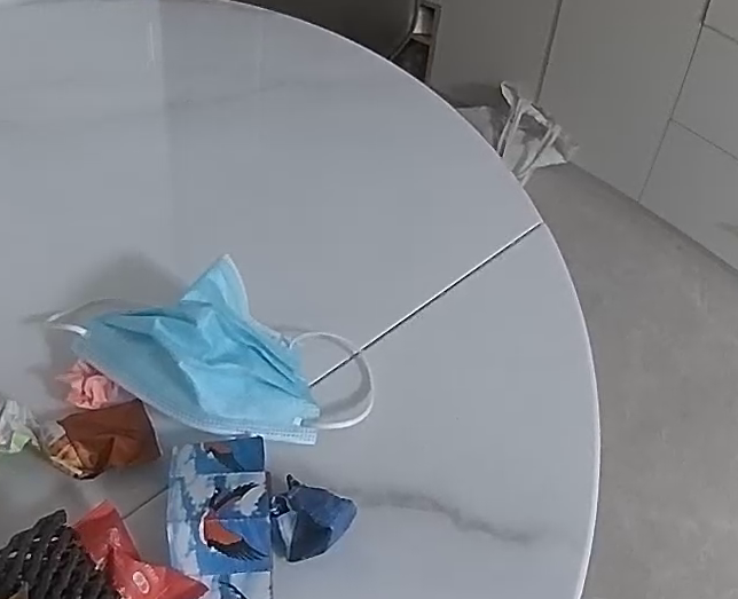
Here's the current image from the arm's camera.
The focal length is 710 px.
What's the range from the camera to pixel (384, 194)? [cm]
Depth: 57.7 cm.
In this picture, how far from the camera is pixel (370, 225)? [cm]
About 54.5 cm from the camera.
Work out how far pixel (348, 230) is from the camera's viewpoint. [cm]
Its depth is about 53.7 cm.
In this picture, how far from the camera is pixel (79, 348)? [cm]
39.2 cm.
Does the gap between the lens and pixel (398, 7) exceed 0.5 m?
Yes
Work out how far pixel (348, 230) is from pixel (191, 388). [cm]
About 21.6 cm apart.
